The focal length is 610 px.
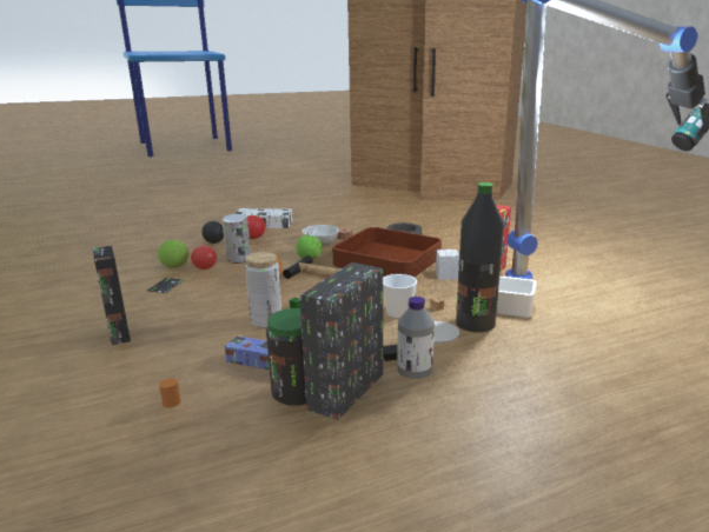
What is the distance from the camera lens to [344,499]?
828 mm

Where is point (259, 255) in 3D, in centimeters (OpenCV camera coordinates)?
(-19.8, -2.0, 129.6)

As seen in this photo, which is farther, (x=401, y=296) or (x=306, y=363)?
(x=401, y=296)

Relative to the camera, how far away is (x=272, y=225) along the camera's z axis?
197.0 cm

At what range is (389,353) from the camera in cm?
117.1

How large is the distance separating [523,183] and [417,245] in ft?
1.420

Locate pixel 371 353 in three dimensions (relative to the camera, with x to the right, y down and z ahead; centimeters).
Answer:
(3.0, 15.5, 106.8)

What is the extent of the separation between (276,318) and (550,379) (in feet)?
1.690

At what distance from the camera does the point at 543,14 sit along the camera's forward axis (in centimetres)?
126.4

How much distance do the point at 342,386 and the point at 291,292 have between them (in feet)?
1.766

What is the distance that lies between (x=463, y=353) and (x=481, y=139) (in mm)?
1202

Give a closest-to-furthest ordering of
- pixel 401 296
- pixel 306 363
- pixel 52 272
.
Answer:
pixel 306 363
pixel 401 296
pixel 52 272

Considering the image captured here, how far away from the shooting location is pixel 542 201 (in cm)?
223.7

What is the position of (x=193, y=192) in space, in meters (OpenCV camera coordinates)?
(-0.618, -0.282, 2.408)

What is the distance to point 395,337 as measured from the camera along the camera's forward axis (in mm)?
1268

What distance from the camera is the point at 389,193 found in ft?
7.768

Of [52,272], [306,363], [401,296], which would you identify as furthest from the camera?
[52,272]

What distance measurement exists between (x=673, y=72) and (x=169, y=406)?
129.6 cm

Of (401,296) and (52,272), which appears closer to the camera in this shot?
(401,296)

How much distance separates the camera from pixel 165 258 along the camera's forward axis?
162.4 cm

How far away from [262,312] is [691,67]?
1.109 meters

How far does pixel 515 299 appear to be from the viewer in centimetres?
133.7
